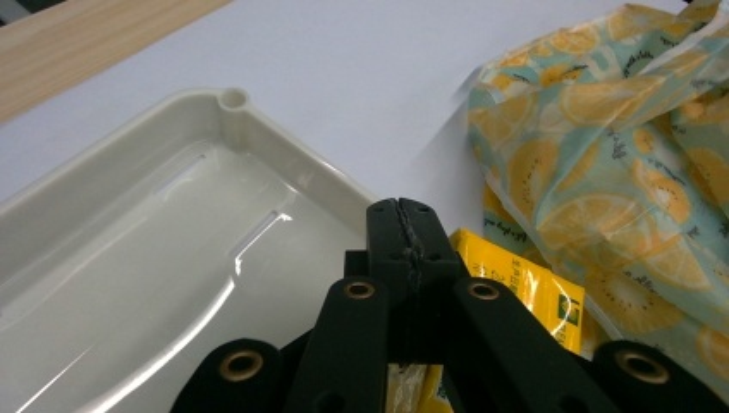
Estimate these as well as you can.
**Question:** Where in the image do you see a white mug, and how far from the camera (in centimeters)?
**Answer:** no white mug visible

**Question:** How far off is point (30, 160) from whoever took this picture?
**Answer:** 20.3 cm

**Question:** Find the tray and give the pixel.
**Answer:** (129, 258)

